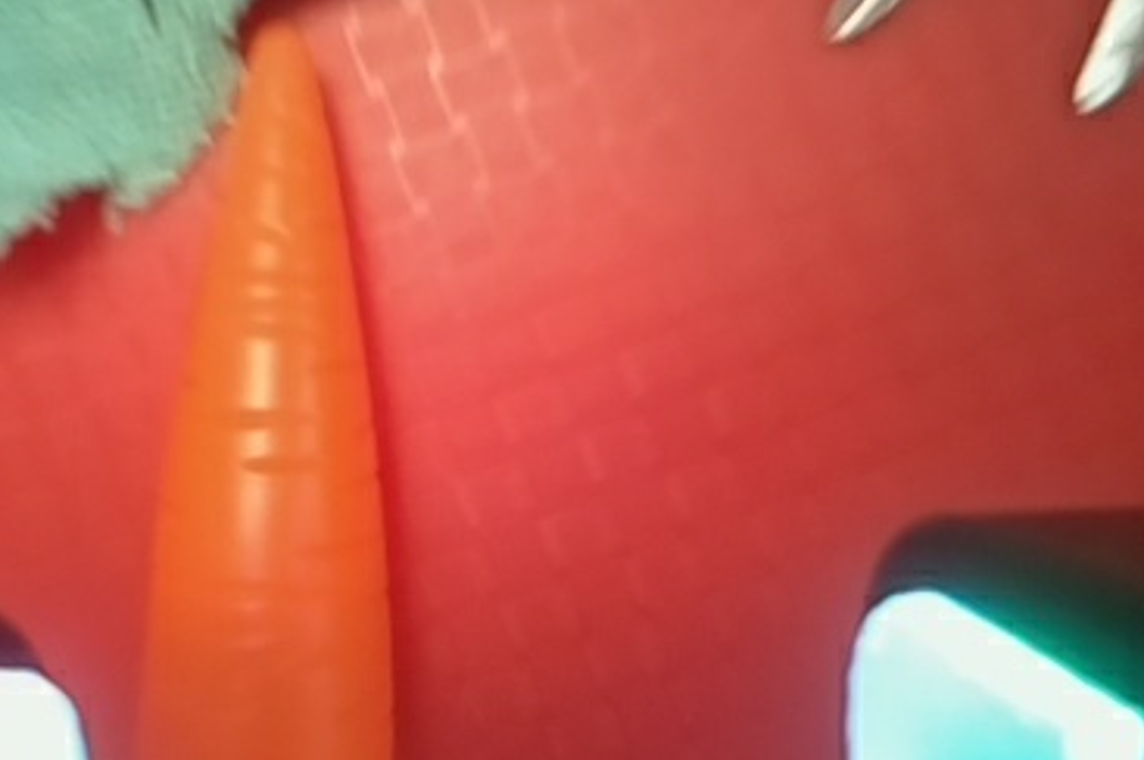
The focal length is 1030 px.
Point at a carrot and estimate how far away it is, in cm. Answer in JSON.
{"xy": [269, 608], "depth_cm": 11.2}
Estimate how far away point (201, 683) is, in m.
0.111
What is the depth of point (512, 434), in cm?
13.0
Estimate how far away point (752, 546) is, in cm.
12.9
